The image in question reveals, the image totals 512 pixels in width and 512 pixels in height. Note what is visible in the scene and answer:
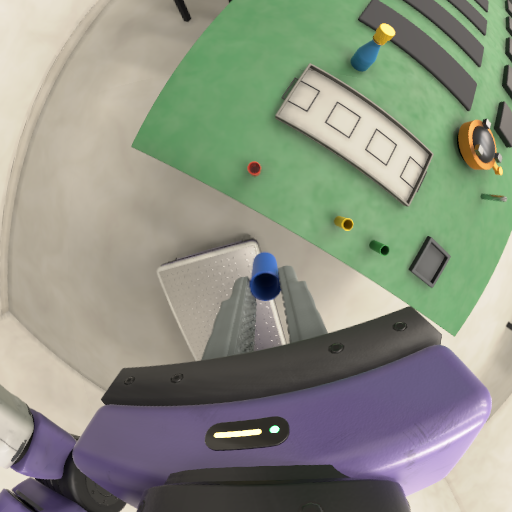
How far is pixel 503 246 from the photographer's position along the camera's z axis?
474 mm

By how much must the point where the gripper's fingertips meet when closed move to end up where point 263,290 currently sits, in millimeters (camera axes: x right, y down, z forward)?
(-3, 4, 2)

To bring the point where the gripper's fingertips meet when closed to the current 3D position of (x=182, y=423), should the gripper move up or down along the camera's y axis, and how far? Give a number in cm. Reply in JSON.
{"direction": "down", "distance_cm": 1.9}

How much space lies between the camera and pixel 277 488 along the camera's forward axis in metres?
0.024

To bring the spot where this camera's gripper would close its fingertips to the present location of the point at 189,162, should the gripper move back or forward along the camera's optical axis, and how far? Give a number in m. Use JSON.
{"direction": "forward", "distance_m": 0.267}

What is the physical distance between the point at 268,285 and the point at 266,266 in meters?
0.022

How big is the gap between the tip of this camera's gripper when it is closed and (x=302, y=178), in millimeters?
335

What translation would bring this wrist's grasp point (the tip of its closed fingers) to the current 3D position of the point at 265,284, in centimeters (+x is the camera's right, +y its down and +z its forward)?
(-0.1, 0.1, 1.4)

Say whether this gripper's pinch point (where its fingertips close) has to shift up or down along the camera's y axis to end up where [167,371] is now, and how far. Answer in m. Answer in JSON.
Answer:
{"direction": "down", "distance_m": 0.017}

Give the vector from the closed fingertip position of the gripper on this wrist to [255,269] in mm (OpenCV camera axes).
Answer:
(-9, -13, -2)

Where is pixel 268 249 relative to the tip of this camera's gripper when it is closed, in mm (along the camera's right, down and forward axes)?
(57, -57, 1069)

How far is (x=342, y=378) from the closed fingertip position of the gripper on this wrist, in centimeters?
13.2

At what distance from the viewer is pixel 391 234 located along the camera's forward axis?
0.479 metres

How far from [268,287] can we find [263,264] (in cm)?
2.0

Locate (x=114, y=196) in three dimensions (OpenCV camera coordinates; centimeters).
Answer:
(-81.6, -34.3, 118.9)

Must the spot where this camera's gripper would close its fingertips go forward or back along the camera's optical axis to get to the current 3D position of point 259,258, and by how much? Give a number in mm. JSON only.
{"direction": "forward", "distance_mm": 20}

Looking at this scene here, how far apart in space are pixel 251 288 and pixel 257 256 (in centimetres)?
4.9

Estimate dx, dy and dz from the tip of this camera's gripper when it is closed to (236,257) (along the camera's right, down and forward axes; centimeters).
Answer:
(-9.6, -1.6, 88.6)

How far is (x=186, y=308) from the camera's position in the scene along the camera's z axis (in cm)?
114.3

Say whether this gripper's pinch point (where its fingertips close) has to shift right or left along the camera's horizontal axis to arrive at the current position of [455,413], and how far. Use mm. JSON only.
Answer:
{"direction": "right", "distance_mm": 30}
